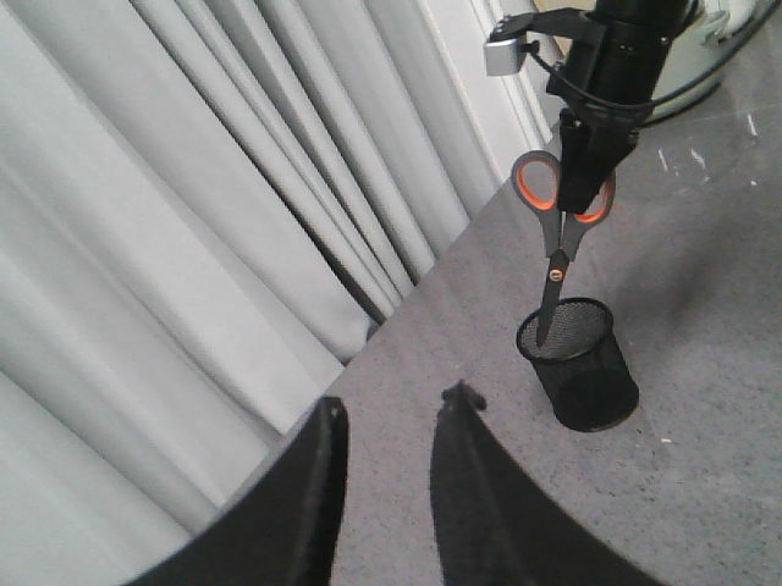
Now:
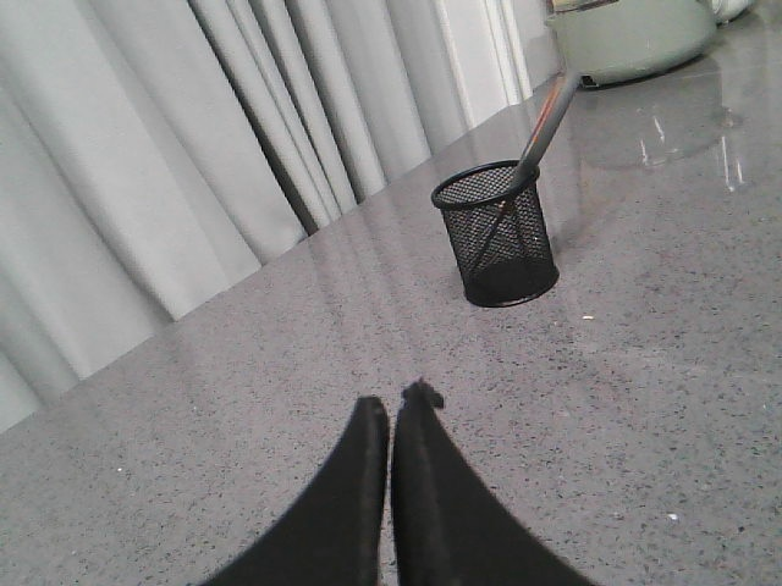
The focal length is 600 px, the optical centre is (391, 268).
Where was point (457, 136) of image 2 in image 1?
[489, 192]
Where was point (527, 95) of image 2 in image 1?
[547, 138]
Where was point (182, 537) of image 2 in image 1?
out of view
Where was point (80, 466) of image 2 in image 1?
out of view
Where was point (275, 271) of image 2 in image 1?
[359, 374]
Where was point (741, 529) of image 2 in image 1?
out of view
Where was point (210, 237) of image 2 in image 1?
[300, 356]
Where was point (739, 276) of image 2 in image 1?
out of view
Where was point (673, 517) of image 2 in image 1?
out of view
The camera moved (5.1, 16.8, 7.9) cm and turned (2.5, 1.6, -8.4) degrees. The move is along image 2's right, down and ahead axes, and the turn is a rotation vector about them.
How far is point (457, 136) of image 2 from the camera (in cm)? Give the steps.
In image 1: (489, 192)
Lens distortion: small
Without the rotation = (489, 192) rotated by (-2.5, -1.6, 8.4) degrees = (480, 232)
Disparity in y = 232 - 136 = 96 px
Pixels from centre = 232 - 268 = -36 px
Depth = (focal length × move down - pixels from centre × move ahead) / disparity = (600 × 16.8 - (-36) × 7.9) / 96 = (10080 - (-284.4)) / 96 = 10364.4 / 96 = 108.0 cm
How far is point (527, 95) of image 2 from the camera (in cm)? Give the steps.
In image 1: (547, 138)
Lens distortion: small
Without the rotation = (547, 138) rotated by (-2.5, -1.6, 8.4) degrees = (543, 188)
Disparity in y = 188 - 95 = 93 px
Pixels from centre = 188 - 268 = -80 px
Depth = (focal length × move down - pixels from centre × move ahead) / disparity = (600 × 16.8 - (-80) × 7.9) / 93 = (10080 - (-632)) / 93 = 10712 / 93 = 115.2 cm
